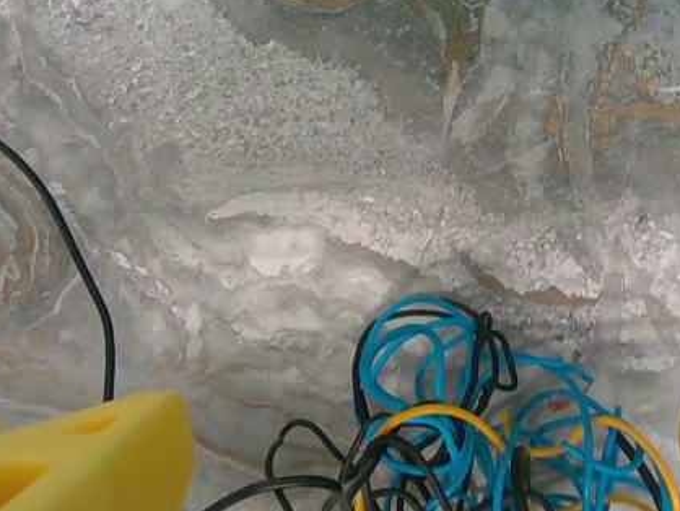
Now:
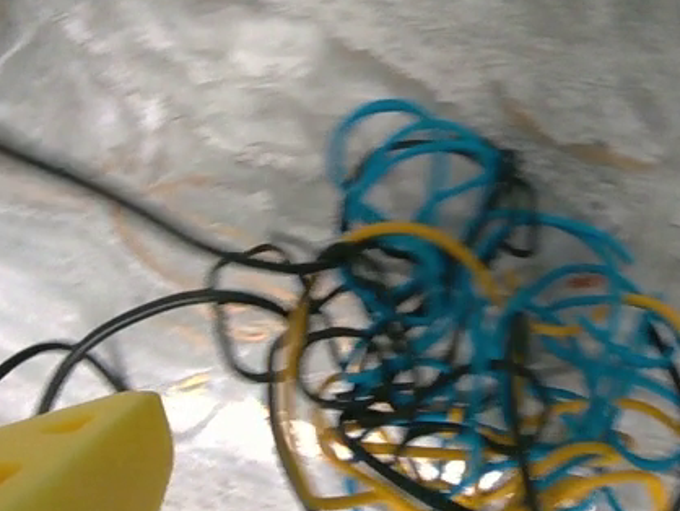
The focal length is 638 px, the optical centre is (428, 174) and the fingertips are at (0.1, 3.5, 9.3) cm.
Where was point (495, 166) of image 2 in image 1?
[476, 328]
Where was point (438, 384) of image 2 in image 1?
out of view
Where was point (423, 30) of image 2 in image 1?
[399, 221]
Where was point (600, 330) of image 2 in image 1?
[580, 446]
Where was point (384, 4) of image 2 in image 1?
[365, 205]
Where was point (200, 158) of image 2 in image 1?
[238, 349]
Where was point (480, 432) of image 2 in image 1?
out of view
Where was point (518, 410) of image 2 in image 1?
out of view
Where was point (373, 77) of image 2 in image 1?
[366, 263]
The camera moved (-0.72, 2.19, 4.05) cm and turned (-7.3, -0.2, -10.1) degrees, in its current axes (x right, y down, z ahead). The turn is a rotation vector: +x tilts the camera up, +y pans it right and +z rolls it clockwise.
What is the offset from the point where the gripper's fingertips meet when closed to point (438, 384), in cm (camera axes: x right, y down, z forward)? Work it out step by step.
Same point in image 1: out of view, so can't triangulate
Depth by eye: about 14.2 cm
Right of the camera = (x - centre x) * depth / focal length = (438 - 428) * 14.2 / 638 = 0.2 cm
Down from the camera = (y - centre y) * depth / focal length = (384 - 174) * 14.2 / 638 = 4.7 cm
Offset = (right, down, depth) - fingertips = (0.2, 4.7, 14.2) - (0.1, 3.5, 9.3) = (0.1, 1.2, 4.9) cm
Would closing now pinch that exact spot? no
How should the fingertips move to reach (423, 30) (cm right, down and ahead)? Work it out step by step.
Same point in image 1: (399, 221)
Lens distortion: small
Corrected for the turn = (399, 221) rotated by (7.3, 0.2, 10.1) degrees = (401, 134)
Parallax in y = 134 - 30 = 104 px
Pixels from centre = 134 - 174 = -40 px
Depth = (focal length * move down - pixels from centre * move ahead) / parallax = (638 * 2.19 - (-40) * 4.05) / 104 = (1397.22 - (-162)) / 104 = 1559.22 / 104 = 15.0 cm
Right of the camera = (x - centre x) * depth / focal length = (423 - 428) * 15.0 / 638 = -0.1 cm
Down from the camera = (y - centre y) * depth / focal length = (30 - 174) * 15.0 / 638 = -3.4 cm
Offset = (right, down, depth) - fingertips = (-0.1, -3.4, 15.0) - (0.1, 3.5, 9.3) = (-0.2, -6.9, 5.7) cm
Would closing now pinch that exact spot? no
